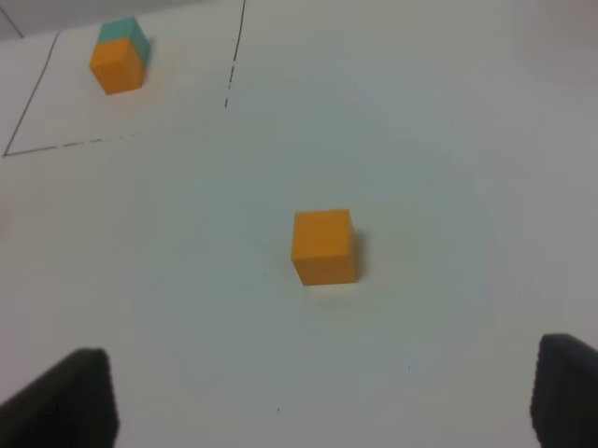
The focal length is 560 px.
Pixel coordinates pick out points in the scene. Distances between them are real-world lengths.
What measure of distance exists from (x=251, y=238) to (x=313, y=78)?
196 millimetres

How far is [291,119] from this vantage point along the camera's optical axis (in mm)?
533

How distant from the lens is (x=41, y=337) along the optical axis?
0.448m

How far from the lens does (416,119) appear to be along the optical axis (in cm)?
49.3

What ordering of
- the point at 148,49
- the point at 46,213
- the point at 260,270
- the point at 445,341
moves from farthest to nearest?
the point at 148,49 > the point at 46,213 > the point at 260,270 > the point at 445,341

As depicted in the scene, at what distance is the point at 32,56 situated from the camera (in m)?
0.728

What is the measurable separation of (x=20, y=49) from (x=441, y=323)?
66.6cm

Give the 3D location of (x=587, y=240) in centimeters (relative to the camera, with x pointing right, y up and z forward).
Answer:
(19.5, -0.9, 38.3)

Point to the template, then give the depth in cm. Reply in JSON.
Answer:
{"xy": [192, 70], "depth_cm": 62.3}

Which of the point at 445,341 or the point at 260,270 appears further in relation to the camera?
the point at 260,270

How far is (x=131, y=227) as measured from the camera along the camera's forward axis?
498 millimetres

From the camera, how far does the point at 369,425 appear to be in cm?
34.5

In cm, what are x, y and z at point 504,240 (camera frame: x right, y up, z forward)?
(14.6, -0.9, 39.9)

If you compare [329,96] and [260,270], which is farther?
[329,96]

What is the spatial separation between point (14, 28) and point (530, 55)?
64.6cm

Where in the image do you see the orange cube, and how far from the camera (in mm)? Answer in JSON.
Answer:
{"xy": [324, 245], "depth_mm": 376}

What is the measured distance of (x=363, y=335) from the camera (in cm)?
38.1

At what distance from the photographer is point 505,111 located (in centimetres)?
47.2

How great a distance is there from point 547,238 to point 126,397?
31.2 cm
